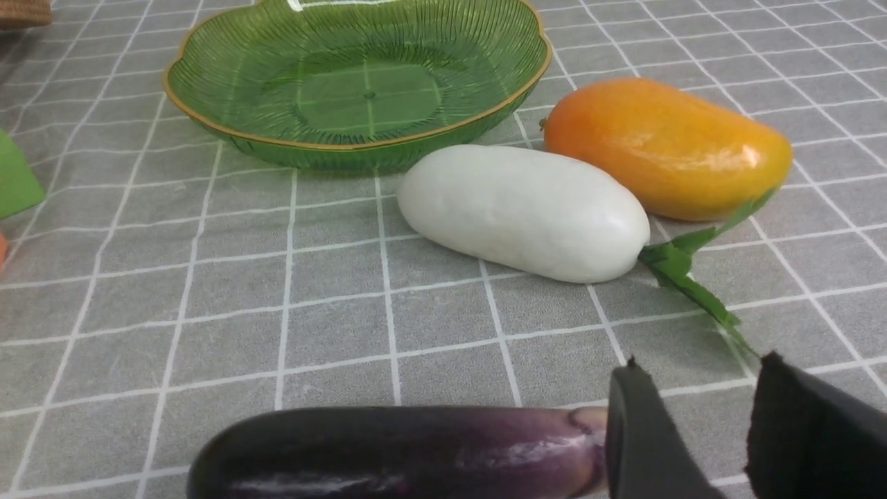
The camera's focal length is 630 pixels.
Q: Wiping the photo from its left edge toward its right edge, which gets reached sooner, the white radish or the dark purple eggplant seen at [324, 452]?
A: the dark purple eggplant
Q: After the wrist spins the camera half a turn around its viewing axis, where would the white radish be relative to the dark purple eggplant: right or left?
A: left
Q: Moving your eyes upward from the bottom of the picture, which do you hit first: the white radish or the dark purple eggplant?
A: the dark purple eggplant
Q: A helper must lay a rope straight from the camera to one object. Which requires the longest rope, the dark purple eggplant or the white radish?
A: the white radish
